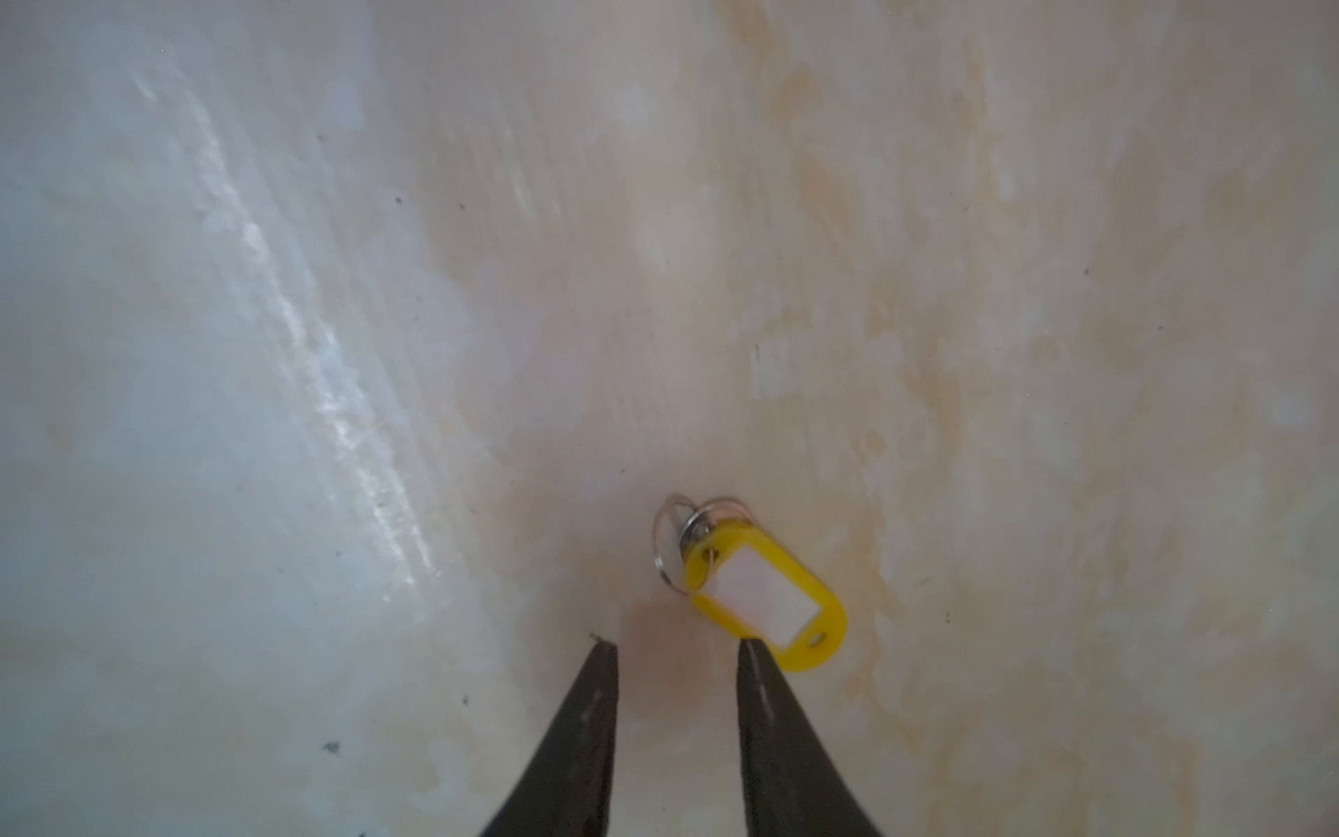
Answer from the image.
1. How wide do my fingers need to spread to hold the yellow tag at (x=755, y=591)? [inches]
Looks like 0.9 in.
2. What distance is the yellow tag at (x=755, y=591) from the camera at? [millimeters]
The depth is 111 mm.
